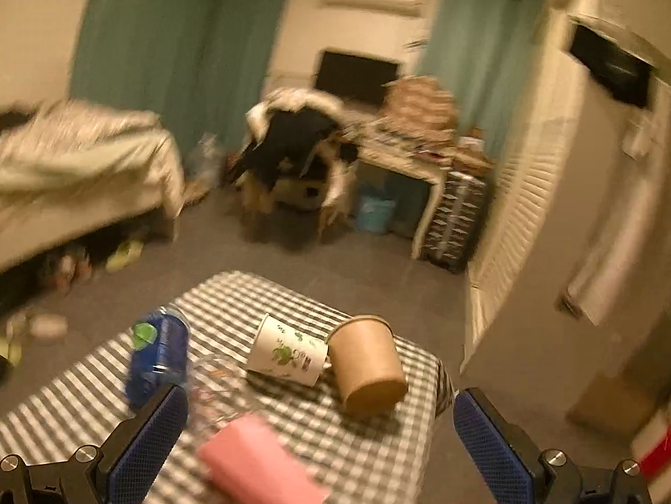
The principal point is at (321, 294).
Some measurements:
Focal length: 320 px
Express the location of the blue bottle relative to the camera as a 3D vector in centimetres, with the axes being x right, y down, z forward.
(-16.0, 5.9, 27.5)

